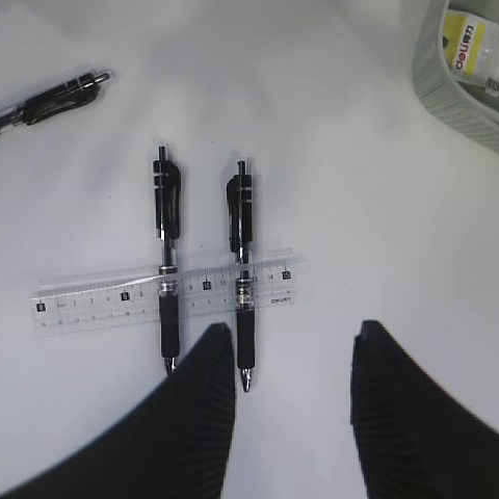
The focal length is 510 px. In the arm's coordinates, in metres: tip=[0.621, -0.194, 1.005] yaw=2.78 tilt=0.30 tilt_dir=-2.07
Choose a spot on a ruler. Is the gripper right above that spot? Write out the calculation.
Ruler: at (164, 293)
Going straight down, the gripper lands at: (271, 225)
Error right in the image ≈ -0.068 m
Error up in the image ≈ -0.041 m
Image right, in the arm's axes = (cos(yaw), sin(yaw)) = (cos(2.78), sin(2.78)) = (-0.935, 0.354)
Image up, in the arm's axes = (-sin(yaw), cos(yaw)) = (-0.354, -0.935)
Move = error right × image right + error up × image up = -0.068 × (-0.935, 0.354) + (-0.041) × (-0.354, -0.935) = (0.078, 0.014) m
New position = tip + move = (0.621, -0.194) + (0.078, 0.014) = (0.699, -0.180) m
Distance to move = √(0.078² + 0.014²) = 0.079 m
Lined up (within 0.02 m)? 0.079 ≥ 0.02, so no
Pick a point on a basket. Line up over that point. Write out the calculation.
Basket: at (480, 115)
Going straight down, the gripper lands at: (271, 225)
Error right in the image ≈ 0.101 m
Error up in the image ≈ 0.063 m
Image right, in the arm's axes = (cos(yaw), sin(yaw)) = (cos(2.78), sin(2.78)) = (-0.935, 0.354)
Image up, in the arm's axes = (-sin(yaw), cos(yaw)) = (-0.354, -0.935)
Move = error right × image right + error up × image up = 0.101 × (-0.935, 0.354) + 0.063 × (-0.354, -0.935) = (-0.117, -0.023) m
New position = tip + move = (0.621, -0.194) + (-0.117, -0.023) = (0.504, -0.217) m
Distance to move = √((-0.117)² + (-0.023)²) = 0.119 m
Lined up to begin with (within 0.02 m)? 0.119 ≥ 0.02, so no
